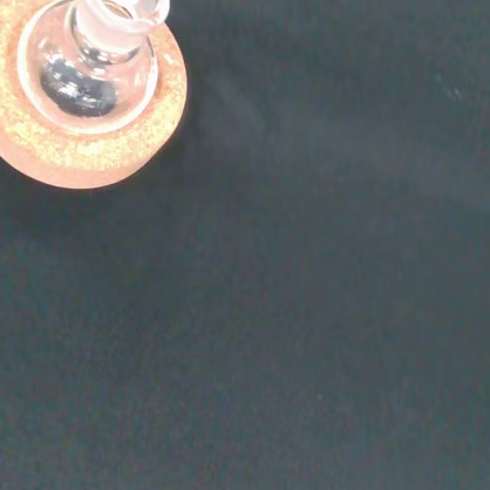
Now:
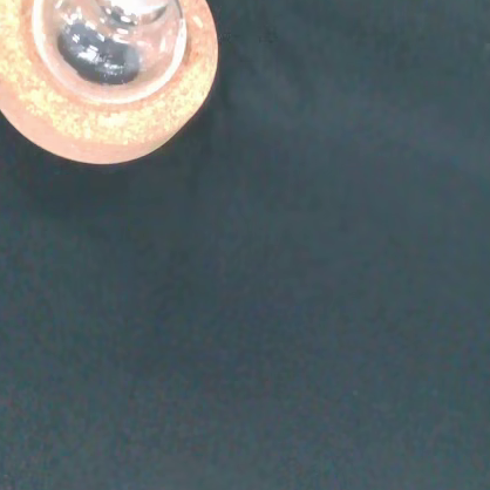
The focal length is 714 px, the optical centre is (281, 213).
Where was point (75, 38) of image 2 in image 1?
[56, 75]
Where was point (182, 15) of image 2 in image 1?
[153, 54]
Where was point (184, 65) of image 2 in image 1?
[156, 97]
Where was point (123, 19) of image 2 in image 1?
[100, 58]
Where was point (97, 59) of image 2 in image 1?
[76, 93]
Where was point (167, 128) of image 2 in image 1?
[140, 155]
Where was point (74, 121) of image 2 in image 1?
[56, 150]
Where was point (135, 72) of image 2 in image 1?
[111, 104]
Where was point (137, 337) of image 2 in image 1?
[115, 347]
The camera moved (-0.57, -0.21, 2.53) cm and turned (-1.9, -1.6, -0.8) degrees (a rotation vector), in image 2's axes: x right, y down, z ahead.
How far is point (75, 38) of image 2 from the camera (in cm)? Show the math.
In image 1: (56, 75)
Lens distortion: small
With the camera's turn undone = (56, 75) rotated by (1.9, 1.6, 0.8) degrees = (78, 49)
Shift in y = 49 - 38 = 11 px
Pixels from centre = 49 - 213 = -164 px
Depth = (focal length · move down - pixels from centre · move ahead) / shift = (714 · (-0.21) - (-164) · 2.53) / 11 = (-149.94 - (-414.92)) / 11 = 264.98 / 11 = 24.1 cm
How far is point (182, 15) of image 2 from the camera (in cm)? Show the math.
In image 1: (153, 54)
Lens distortion: small
With the camera's turn undone = (153, 54) rotated by (1.9, 1.6, 0.8) degrees = (175, 28)
Shift in y = 28 - 15 = 13 px
Pixels from centre = 28 - 213 = -185 px
Depth = (focal length · move down - pixels from centre · move ahead) / shift = (714 · (-0.21) - (-185) · 2.53) / 13 = (-149.94 - (-468.05)) / 13 = 318.11 / 13 = 24.5 cm
